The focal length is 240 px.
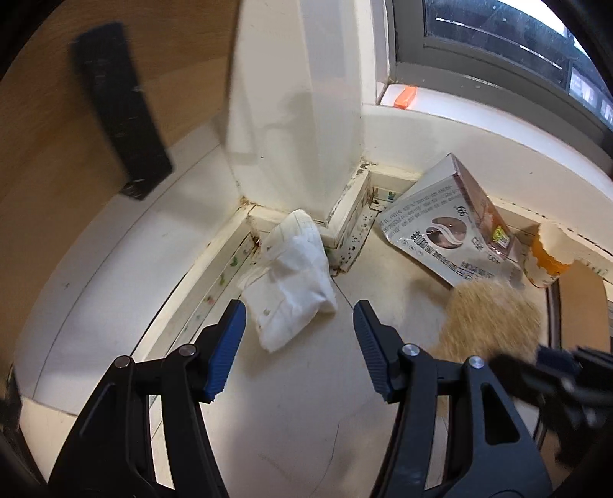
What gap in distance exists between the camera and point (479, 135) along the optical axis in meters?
0.180

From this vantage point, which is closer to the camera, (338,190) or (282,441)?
(282,441)

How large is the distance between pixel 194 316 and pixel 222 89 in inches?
7.75

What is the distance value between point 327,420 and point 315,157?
19.3 cm

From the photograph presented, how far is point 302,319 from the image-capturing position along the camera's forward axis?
0.554ft

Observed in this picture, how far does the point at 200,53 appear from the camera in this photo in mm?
103

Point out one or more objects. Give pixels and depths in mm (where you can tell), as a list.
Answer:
- wooden panel (46, 172)
- white pillar (295, 115): 146 mm
- roll (490, 318): 91 mm
- black strip (123, 119): 74 mm
- crumpled white tissue (291, 276): 173 mm

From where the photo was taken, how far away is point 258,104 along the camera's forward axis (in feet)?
0.486

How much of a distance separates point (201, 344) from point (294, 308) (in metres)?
0.095

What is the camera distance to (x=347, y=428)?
0.406ft

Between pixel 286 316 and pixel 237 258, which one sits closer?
pixel 286 316

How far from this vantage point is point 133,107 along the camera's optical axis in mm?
77

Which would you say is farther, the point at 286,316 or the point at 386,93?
the point at 386,93

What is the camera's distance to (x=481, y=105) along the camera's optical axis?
0.198 meters

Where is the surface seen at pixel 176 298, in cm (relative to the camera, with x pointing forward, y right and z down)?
(18.6, -11.4, 5.3)

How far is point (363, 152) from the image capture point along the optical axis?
0.839 feet

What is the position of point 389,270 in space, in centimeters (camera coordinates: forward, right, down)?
(20.3, 7.8, 2.8)

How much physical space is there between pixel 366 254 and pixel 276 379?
13.8 cm
